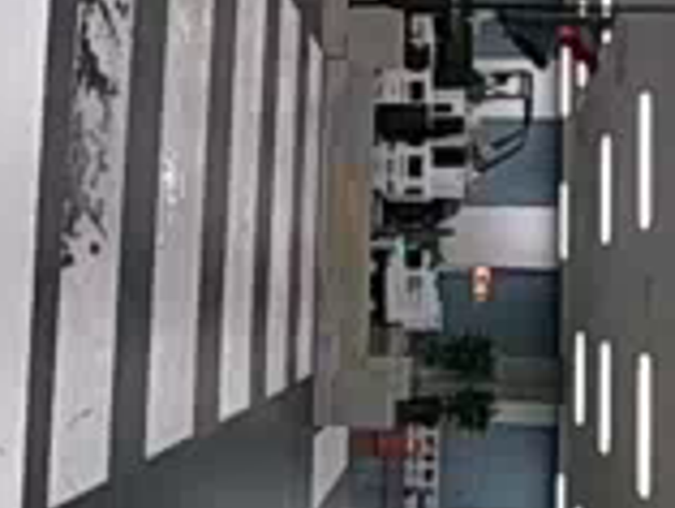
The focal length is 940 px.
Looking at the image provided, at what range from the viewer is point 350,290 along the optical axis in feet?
23.695

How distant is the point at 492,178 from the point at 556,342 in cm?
254.1

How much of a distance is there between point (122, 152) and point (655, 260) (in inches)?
247.23

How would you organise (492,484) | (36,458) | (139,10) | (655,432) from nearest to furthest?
1. (36,458)
2. (139,10)
3. (655,432)
4. (492,484)

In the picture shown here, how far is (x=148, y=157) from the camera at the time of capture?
3049mm

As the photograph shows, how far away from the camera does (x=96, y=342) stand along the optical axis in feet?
8.769

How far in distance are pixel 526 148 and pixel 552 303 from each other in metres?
2.268

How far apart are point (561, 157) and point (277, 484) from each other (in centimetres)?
910.3

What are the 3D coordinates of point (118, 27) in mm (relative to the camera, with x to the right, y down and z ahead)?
(-650, -670, 2712)

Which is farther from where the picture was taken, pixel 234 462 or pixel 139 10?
pixel 234 462

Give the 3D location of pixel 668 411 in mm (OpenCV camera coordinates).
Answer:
(2605, 1230, 7520)

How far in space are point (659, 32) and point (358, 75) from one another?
2645 millimetres

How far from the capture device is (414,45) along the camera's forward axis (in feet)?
29.690

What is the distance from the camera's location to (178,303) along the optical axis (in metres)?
3.437

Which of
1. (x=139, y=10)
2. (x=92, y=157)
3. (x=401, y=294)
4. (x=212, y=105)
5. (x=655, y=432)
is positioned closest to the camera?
(x=92, y=157)

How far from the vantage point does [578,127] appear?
1237.8 centimetres

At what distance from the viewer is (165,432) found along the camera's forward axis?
10.974 ft

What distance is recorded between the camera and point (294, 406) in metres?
5.796

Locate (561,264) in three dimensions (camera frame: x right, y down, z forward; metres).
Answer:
(3.194, 0.139, 13.529)

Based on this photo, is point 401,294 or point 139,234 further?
point 401,294

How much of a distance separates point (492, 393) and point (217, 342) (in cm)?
1057.8

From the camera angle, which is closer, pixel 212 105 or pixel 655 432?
pixel 212 105

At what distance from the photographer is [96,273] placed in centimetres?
264.8
